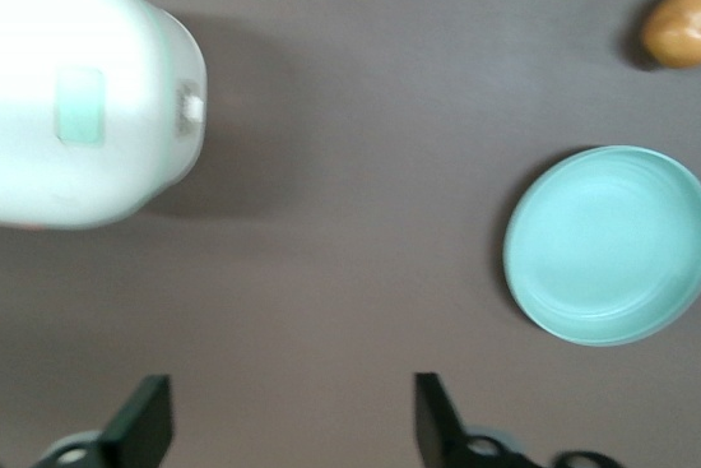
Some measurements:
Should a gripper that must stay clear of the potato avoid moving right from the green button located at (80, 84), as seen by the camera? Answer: Yes
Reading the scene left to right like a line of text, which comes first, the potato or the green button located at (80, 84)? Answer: The green button
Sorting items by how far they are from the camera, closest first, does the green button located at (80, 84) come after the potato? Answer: No
